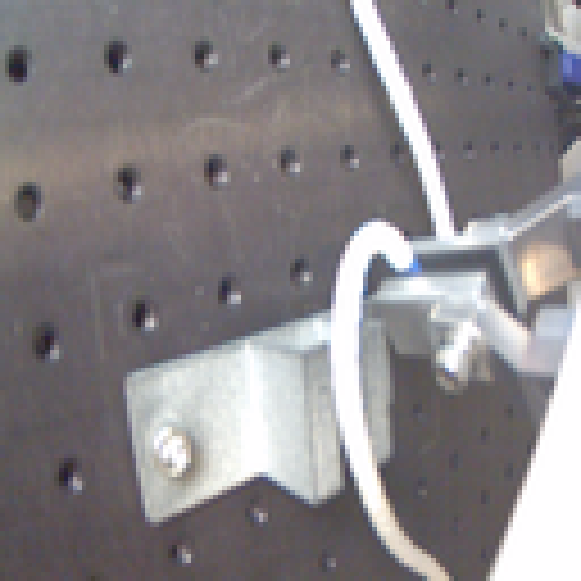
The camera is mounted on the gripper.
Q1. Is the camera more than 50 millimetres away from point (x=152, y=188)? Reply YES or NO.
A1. YES

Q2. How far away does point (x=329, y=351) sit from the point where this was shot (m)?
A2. 0.112 metres from the camera.

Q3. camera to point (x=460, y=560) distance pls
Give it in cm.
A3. Its depth is about 19.7 centimetres.

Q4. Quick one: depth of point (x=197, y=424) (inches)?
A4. It's roughly 4.7 inches from the lens.

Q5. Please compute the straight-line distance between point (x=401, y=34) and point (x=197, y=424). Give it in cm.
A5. approx 12.8 centimetres

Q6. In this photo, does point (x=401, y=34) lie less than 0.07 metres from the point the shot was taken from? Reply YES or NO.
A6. NO

